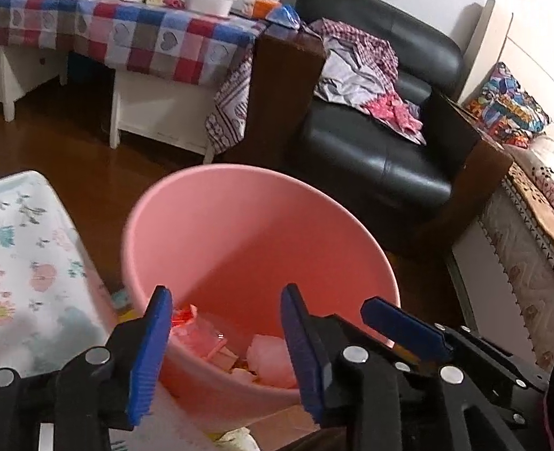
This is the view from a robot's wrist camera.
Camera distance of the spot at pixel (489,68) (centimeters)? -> 116.6
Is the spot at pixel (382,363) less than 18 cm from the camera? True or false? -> true
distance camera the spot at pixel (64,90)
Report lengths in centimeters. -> 123.8
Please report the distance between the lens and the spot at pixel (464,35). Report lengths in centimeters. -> 124.2
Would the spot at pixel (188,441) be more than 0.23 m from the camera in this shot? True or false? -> false
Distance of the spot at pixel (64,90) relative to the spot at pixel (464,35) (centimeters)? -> 198.2
